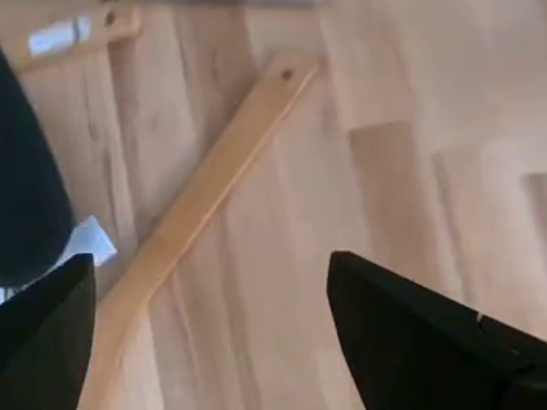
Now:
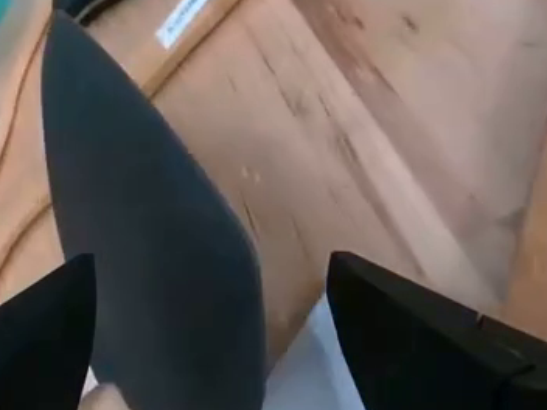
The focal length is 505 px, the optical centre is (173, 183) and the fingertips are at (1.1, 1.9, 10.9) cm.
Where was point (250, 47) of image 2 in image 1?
[81, 80]
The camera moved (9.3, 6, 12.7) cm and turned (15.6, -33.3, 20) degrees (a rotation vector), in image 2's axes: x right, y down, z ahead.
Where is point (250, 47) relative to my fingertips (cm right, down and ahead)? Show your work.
Match in image 1: (81, 80)
Lens distortion: small
With the camera's turn undone = (81, 80) rotated by (-15.6, 33.3, -20) degrees = (375, 203)
Parallax in y = 203 - 47 = 156 px
Pixels from centre = 203 - 183 = 20 px
Depth = (focal length * move down - pixels from centre * move ahead) / parallax = (505 * 6 - 20 * 12.7) / 156 = (3030 - 254) / 156 = 2776 / 156 = 17.8 cm
Right of the camera = (x - centre x) * depth / focal length = (250 - 173) * 17.8 / 505 = 2.7 cm
Down from the camera = (y - centre y) * depth / focal length = (47 - 183) * 17.8 / 505 = -4.8 cm
Offset = (right, down, depth) - fingertips = (2.7, -4.8, 17.8) - (1.1, 1.9, 10.9) = (1.6, -6.7, 6.9) cm
Between the fingers? no
